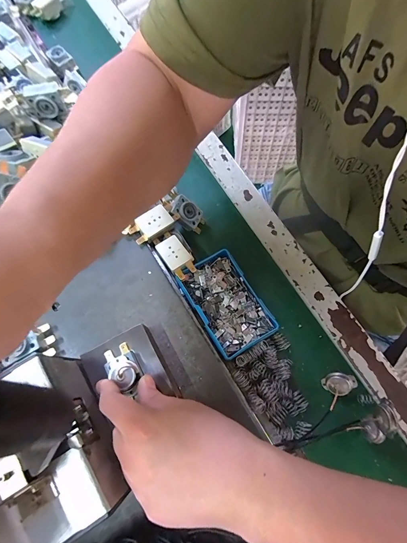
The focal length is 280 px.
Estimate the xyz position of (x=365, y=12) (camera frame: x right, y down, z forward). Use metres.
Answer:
(0.098, -0.154, 0.180)

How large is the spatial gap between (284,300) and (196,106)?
0.719ft

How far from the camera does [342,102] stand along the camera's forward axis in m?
0.219

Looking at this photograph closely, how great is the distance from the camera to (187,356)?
11.40 inches

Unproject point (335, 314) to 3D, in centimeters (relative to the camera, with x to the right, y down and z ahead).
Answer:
(16.0, 5.2, 32.6)

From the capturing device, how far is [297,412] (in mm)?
283

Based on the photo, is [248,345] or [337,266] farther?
[337,266]

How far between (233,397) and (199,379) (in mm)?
40

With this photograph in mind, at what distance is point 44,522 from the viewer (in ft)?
0.590

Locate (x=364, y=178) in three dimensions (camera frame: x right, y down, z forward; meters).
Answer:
(0.152, -0.086, 0.267)

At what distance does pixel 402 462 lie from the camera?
263 mm

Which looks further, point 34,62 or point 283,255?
point 34,62

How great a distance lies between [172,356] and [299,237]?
9.14 inches

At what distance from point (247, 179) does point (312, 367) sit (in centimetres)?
26.3

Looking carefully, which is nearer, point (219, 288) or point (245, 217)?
point (219, 288)

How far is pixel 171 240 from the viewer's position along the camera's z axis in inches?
13.20

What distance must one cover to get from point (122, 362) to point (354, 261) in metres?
0.291

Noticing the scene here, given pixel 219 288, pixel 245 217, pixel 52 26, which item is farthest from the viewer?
pixel 52 26

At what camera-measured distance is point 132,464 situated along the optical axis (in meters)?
0.180

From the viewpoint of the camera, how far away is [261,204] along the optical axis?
38.7 centimetres

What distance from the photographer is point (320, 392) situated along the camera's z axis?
298mm

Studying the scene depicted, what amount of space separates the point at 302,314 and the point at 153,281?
0.181 meters

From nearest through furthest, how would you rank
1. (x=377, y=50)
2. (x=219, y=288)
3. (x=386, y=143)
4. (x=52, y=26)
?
(x=377, y=50) < (x=386, y=143) < (x=219, y=288) < (x=52, y=26)
